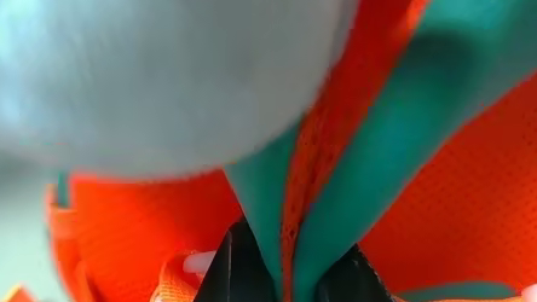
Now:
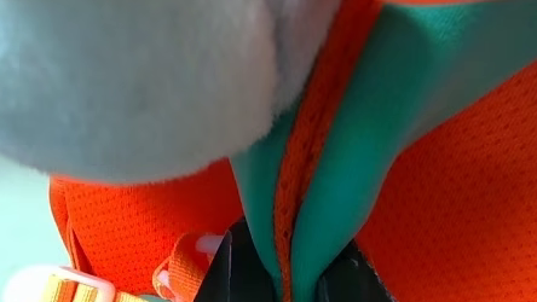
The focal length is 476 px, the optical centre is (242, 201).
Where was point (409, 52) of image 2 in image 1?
moved
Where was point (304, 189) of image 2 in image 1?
moved
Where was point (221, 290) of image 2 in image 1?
on the gripper
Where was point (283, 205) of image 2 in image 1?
moved
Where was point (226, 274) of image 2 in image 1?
on the gripper
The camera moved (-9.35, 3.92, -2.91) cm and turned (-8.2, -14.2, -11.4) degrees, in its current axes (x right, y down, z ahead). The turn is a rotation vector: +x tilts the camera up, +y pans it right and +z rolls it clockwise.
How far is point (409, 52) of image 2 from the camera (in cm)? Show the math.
Match in image 1: it moved, so can't triangulate
Depth by eye ≈ 6.6 cm
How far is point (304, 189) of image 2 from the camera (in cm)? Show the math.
Match in image 1: it moved, so can't triangulate
Depth by eye ≈ 8.5 cm
